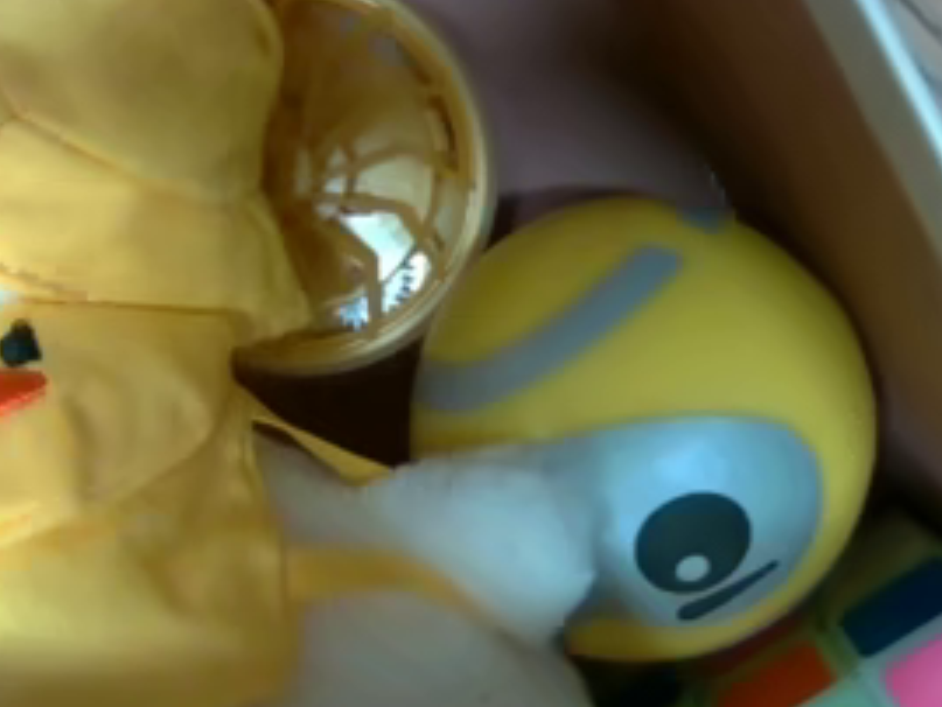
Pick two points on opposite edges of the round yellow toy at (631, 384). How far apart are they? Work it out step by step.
Actual span ≈ 5.3 cm
Edges: (514, 236), (798, 596)
Span in the image = √((798 − 514)² + (596 − 236)²) = 459 px
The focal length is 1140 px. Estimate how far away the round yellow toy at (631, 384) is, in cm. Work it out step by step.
Distance = focal length × actual span ÷ span in the image = 1140 × 5.3 ÷ 459 = 13.2 cm
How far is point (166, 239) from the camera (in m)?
0.107
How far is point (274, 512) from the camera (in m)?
0.110
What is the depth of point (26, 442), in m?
0.096
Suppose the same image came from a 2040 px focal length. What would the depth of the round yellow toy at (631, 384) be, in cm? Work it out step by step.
Distance = focal length × actual span ÷ span in the image = 2040 × 5.3 ÷ 459 = 23.6 cm
